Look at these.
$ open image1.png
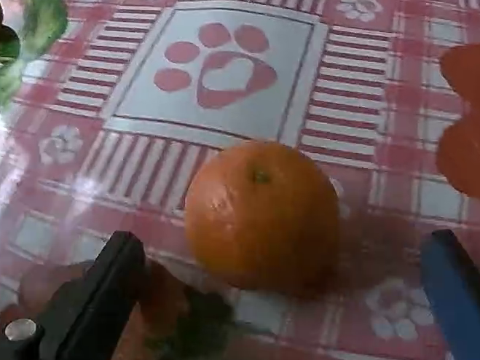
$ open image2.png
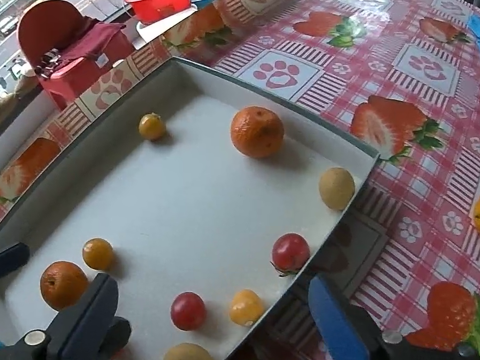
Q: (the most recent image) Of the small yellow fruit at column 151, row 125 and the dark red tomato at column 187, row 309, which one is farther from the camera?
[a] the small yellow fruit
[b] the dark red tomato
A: [a] the small yellow fruit
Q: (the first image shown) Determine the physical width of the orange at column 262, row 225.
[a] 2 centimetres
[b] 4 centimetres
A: [b] 4 centimetres
